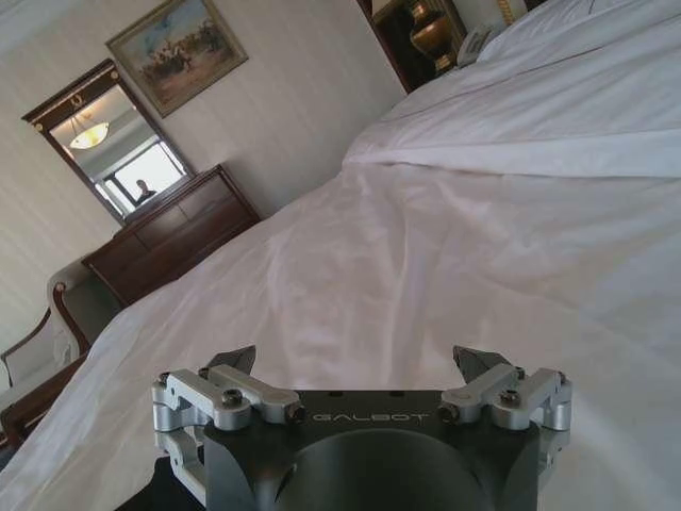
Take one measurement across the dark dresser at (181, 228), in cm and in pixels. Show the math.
True span: about 113.4 cm
Edges: (105, 283), (238, 189)
Span in the image = sqrt((238 - 105)^2 + (283 - 189)^2) = 163 px
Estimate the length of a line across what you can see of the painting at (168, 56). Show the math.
True span: about 78.3 cm
Edges: (135, 80), (222, 19)
Span in the image = sqrt((222 - 135)^2 + (80 - 19)^2) = 106 px
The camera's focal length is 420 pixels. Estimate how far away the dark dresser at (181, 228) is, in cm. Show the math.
Depth = focal length * true span / span in the image = 420 * 113.4 / 163 = 292.2 cm
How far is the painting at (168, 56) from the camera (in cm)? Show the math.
Depth = focal length * true span / span in the image = 420 * 78.3 / 106 = 310.2 cm
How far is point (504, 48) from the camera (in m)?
1.36
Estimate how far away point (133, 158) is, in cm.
313.7
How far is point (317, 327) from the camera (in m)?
0.54
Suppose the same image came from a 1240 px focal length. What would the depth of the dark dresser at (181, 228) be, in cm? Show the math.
Depth = focal length * true span / span in the image = 1240 * 113.4 / 163 = 862.7 cm
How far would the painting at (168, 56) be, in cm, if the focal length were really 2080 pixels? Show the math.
Depth = focal length * true span / span in the image = 2080 * 78.3 / 106 = 1536.5 cm
